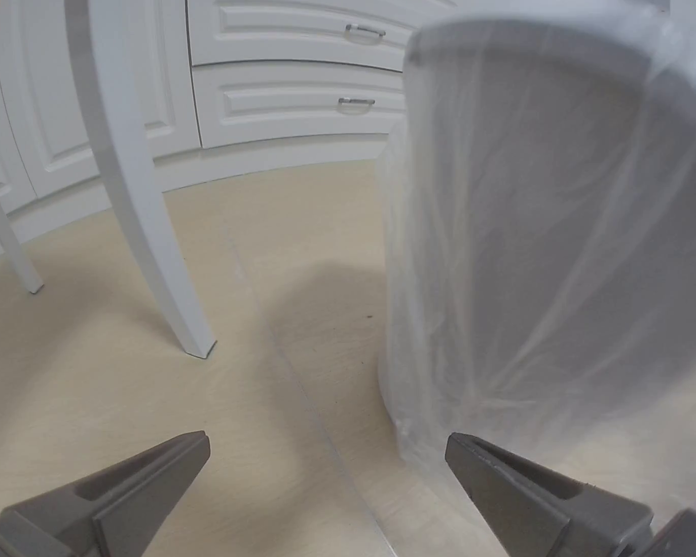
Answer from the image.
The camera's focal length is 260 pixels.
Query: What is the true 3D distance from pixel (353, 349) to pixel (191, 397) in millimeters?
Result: about 162 mm
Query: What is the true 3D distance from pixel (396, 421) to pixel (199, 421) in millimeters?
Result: about 168 mm
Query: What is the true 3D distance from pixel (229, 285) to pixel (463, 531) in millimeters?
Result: about 348 mm
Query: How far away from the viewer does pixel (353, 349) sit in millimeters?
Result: about 258 mm
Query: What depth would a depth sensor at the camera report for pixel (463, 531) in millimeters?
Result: about 136 mm
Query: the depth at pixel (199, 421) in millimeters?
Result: about 179 mm
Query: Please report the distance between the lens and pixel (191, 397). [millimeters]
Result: about 193 mm
